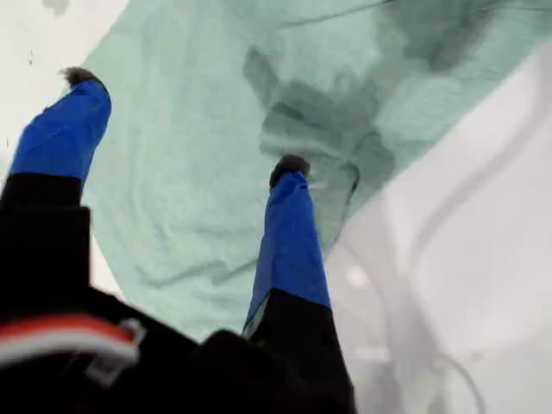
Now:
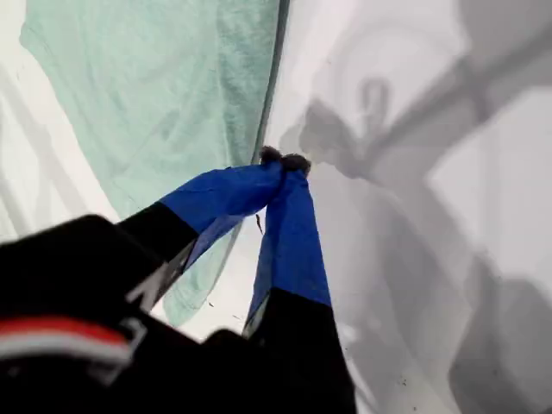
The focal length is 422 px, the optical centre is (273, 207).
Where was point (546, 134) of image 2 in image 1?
[469, 342]
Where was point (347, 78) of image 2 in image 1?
[383, 291]
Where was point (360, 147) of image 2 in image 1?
[382, 322]
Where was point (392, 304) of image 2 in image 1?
[381, 401]
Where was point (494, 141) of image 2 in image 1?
[448, 339]
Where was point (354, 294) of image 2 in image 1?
[358, 393]
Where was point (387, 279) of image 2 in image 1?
[381, 388]
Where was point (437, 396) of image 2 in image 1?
out of view
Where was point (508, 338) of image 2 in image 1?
out of view
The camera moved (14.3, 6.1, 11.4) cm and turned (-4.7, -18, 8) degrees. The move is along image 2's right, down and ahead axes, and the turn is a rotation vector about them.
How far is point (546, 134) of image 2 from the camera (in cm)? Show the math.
In image 1: (469, 342)
Lens distortion: small
Without the rotation = (469, 342) rotated by (4.7, 18, -8) degrees = (678, 287)
Parallax in y = 287 - 134 = 153 px
Pixels from centre = 287 - 207 = 80 px
Depth = (focal length × move down - pixels from centre × move ahead) / parallax = (422 × 6.1 - 80 × 11.4) / 153 = (2574.2 - 912) / 153 = 1662.2 / 153 = 10.9 cm
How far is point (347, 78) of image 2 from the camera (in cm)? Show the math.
In image 1: (383, 291)
Lens distortion: small
Without the rotation = (383, 291) rotated by (4.7, 18, -8) degrees = (550, 237)
Parallax in x = 550 - 347 = 203 px
Pixels from centre = 550 - 273 = 277 px
Depth = (focal length × move right - pixels from centre × move ahead) / parallax = (422 × 14.3 - 277 × 11.4) / 203 = (6034.6 - 3157.8) / 203 = 2876.8 / 203 = 14.2 cm
